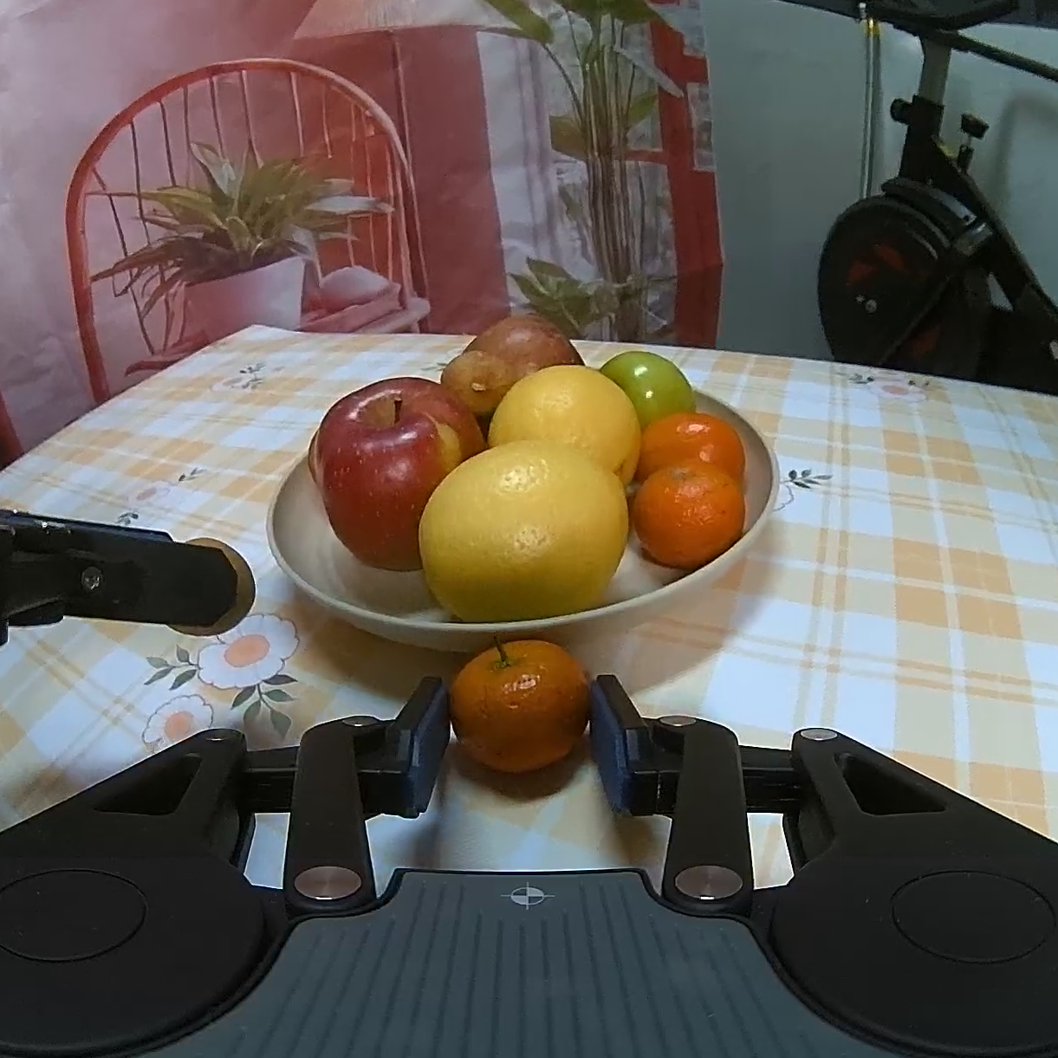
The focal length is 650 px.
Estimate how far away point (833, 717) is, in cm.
16.0
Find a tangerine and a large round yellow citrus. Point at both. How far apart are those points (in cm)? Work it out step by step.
Tangerine: at (691, 509), depth ~ 20.1 cm
Large round yellow citrus: at (522, 532), depth ~ 17.2 cm
Offset in the image plane ~ 5.4 cm
Depth offset = 20.1 - 17.2 = 2.9 cm
Total distance = sqrt(offset in the image plane**2 + depth offset**2) = sqrt(5.4**2 + 2.9**2) = 6.1 cm
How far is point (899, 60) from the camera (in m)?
1.013
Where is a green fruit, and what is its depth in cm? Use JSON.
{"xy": [658, 387], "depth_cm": 25.3}
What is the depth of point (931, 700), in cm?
15.6
